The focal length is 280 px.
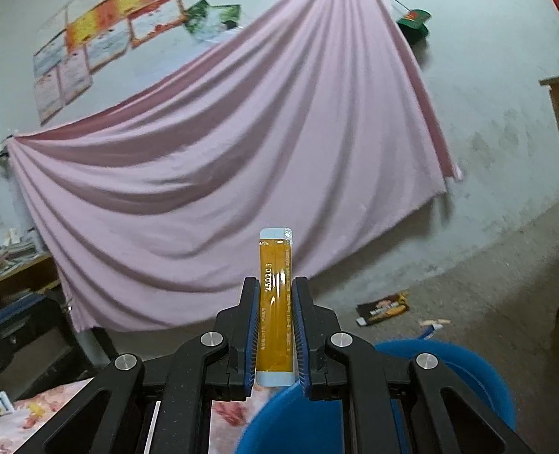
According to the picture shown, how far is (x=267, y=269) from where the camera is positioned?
12.7cm

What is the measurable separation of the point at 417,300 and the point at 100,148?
1.442 m

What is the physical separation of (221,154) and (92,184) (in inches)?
22.79

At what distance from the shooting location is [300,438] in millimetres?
271

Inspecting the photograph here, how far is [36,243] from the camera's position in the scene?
0.987 m

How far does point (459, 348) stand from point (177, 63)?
1.218 meters

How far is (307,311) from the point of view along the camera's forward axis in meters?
0.099

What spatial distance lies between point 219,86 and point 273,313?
99.6 centimetres

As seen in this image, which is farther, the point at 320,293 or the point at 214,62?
the point at 320,293

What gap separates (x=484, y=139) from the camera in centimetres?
98.1

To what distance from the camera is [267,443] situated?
23.9 centimetres

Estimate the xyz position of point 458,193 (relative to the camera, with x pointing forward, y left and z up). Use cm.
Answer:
(104.0, -78.5, 13.5)

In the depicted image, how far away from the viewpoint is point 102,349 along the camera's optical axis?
1.170 m

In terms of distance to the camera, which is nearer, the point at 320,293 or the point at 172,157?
the point at 172,157

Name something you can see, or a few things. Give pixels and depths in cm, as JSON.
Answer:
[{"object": "orange sachet", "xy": [274, 310], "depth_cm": 11.4}]

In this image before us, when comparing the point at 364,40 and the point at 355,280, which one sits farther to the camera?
the point at 355,280

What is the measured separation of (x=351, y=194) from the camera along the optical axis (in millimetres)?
973

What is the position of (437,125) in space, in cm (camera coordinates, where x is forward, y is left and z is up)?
(87.6, -59.5, 37.0)
